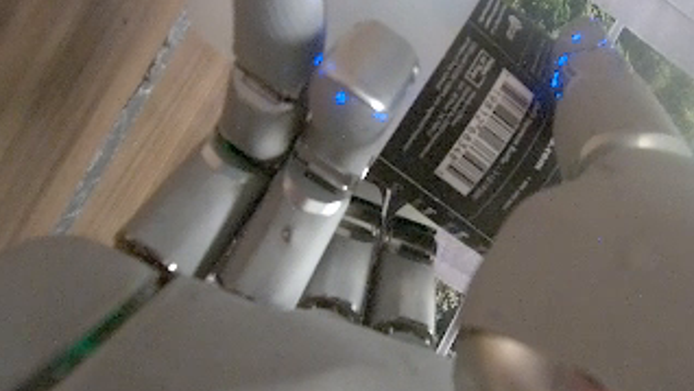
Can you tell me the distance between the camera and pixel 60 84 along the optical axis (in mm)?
192

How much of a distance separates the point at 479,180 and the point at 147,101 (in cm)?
20.1

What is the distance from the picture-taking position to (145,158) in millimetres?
309

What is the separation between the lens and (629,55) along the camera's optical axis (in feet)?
1.656

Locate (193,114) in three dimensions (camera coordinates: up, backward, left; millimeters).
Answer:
(50, -344, 99)

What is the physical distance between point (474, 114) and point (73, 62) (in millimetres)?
150

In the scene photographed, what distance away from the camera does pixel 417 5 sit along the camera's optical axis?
0.116 meters

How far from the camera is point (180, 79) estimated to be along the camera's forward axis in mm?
291

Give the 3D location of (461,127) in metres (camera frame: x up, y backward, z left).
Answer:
(0.016, -0.118, -0.029)

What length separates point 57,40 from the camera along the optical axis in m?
0.176

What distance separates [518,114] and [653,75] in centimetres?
50.8

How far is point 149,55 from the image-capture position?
24.0 centimetres

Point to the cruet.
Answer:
(369,22)

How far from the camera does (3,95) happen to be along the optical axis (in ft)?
0.554
